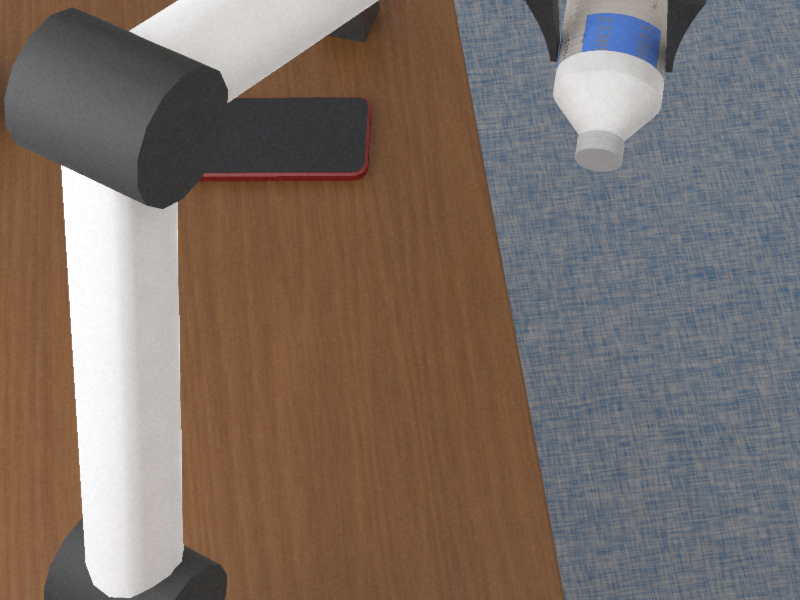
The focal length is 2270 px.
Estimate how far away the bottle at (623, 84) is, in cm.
143.7
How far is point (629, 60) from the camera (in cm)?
142.1
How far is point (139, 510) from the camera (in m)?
1.086
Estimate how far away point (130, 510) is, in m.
1.085
